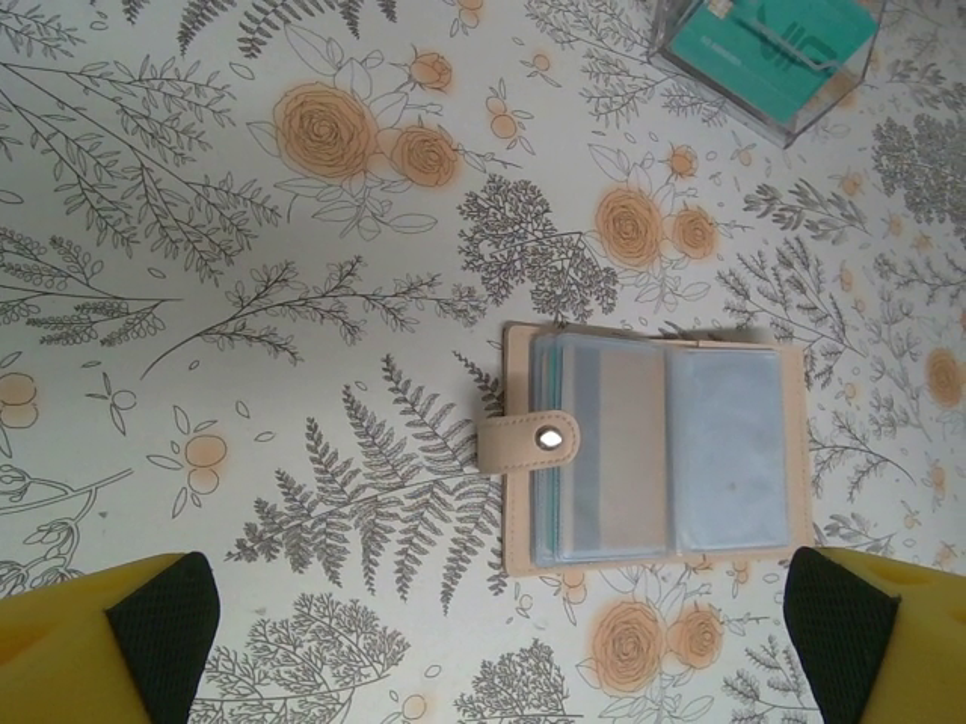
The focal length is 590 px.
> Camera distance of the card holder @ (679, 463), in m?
0.27
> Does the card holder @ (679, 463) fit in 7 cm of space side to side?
No.
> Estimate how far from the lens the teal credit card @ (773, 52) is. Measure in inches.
12
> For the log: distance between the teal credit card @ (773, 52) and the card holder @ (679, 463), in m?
0.22
